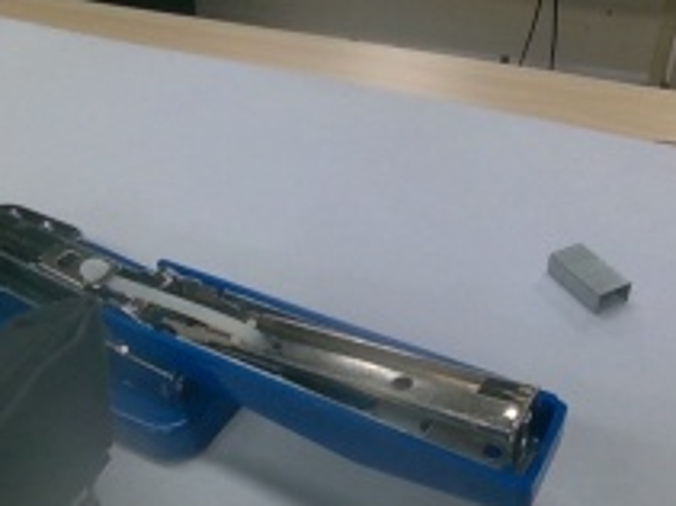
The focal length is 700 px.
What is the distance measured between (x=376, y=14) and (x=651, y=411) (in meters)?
1.376

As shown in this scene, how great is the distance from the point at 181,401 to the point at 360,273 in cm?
7.9

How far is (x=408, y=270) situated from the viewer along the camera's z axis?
0.232m

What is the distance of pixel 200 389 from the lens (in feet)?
0.588

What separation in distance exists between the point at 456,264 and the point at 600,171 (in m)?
0.083

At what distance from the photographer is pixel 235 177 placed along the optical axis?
0.288 meters

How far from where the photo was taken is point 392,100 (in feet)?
1.094

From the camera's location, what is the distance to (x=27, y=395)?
71 mm

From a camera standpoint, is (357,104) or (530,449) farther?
(357,104)

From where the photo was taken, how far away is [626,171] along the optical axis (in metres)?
0.272

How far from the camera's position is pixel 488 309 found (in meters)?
0.215

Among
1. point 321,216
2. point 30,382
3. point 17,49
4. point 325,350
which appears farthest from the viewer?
point 17,49

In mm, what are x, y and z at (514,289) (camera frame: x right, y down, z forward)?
(56, 12, 221)

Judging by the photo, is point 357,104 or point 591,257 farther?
point 357,104

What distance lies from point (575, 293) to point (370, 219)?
0.079 metres

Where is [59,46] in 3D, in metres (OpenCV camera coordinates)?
(-0.165, -0.123, 0.419)

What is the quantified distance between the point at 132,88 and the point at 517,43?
1.141m

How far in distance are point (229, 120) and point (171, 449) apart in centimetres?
19.0

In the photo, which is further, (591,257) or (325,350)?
(591,257)

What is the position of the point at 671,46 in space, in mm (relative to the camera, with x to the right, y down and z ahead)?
(608, -377, 1274)

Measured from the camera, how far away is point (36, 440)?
7.2cm

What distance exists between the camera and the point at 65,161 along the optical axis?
1.006ft

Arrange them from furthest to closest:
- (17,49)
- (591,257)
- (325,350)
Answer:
(17,49) → (591,257) → (325,350)
